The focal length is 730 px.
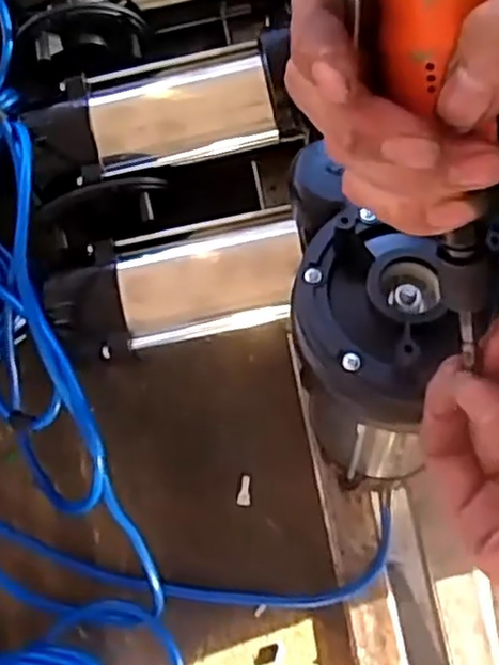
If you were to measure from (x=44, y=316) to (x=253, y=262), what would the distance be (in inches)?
6.01

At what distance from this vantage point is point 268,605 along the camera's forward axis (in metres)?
0.611

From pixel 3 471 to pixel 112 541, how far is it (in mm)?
105

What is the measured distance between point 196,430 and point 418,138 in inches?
17.90

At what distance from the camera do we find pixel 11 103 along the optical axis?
1.859 ft

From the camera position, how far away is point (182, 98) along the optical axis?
52.0 centimetres

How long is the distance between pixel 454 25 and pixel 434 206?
55mm

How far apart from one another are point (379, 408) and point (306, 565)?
0.956 ft

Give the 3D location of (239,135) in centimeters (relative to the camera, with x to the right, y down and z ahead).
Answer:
(-0.7, -14.8, 51.9)

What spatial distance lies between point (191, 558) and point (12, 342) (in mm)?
217

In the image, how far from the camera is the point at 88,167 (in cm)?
51.4

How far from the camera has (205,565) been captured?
0.608m

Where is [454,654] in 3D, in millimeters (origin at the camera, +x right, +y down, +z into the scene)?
(154, 233, 610)

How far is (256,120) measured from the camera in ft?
1.713

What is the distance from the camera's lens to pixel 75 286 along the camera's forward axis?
528 mm

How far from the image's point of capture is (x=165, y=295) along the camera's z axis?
1.691ft

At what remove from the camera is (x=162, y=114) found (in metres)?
0.510

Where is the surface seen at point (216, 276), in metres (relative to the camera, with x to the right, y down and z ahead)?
(-0.024, -0.043, 0.515)
